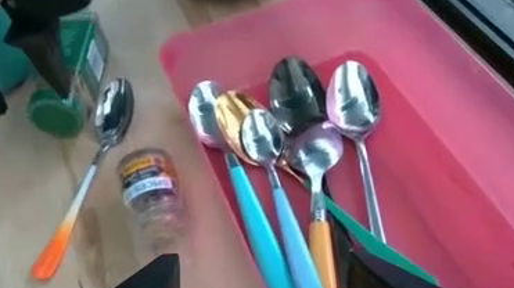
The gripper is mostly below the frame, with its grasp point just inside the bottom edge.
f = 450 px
- sideways alignment to the spoon seen at (114, 112) (cm): 10.3 to the left
- range to the pink tray seen at (504, 216) from gripper tips (cm): 25.5
